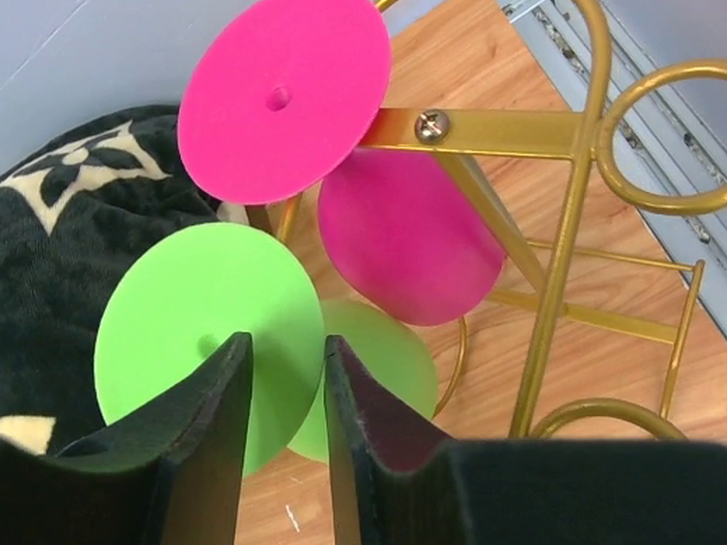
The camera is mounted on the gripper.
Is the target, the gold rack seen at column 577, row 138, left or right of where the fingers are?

Right

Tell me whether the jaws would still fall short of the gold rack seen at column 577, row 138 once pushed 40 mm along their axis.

No

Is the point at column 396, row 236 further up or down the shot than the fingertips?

Up

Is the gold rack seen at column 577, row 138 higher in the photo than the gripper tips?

Yes

